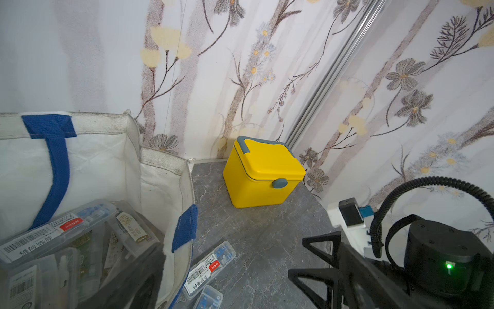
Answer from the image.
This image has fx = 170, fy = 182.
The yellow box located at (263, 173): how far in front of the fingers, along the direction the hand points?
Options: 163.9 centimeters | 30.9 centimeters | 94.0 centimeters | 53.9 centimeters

30.9 centimeters

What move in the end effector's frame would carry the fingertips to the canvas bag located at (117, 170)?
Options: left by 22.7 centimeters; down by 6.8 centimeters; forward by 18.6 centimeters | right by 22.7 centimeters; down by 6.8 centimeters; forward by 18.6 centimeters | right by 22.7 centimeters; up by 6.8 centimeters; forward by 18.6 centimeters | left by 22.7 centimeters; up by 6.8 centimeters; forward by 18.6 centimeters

left by 22.7 centimeters; down by 6.8 centimeters; forward by 18.6 centimeters

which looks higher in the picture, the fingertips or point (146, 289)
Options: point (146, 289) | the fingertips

the fingertips

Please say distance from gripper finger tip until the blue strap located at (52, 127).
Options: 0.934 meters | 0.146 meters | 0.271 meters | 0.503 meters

0.271 meters

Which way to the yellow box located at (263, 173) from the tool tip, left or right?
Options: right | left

right

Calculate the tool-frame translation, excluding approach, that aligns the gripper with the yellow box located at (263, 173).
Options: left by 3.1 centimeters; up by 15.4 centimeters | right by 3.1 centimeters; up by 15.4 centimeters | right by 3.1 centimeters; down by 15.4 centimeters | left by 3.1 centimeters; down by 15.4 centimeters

right by 3.1 centimeters; down by 15.4 centimeters

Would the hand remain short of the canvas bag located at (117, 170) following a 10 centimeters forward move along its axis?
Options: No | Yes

Yes

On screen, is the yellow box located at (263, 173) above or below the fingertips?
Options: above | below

above

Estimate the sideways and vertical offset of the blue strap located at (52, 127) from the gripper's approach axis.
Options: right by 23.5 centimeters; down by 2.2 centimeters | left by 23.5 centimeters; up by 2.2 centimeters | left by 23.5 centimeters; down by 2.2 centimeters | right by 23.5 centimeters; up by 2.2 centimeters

left by 23.5 centimeters; up by 2.2 centimeters

